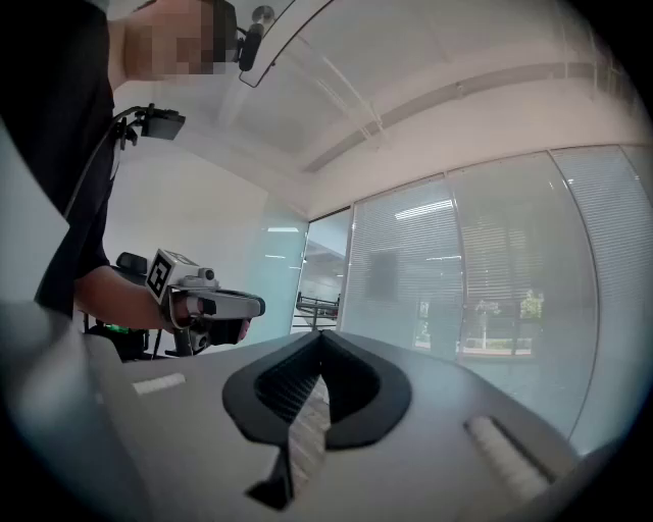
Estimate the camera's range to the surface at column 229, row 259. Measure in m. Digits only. 1.45
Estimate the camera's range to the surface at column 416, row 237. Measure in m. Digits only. 1.14
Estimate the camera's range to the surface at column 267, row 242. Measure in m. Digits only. 1.78
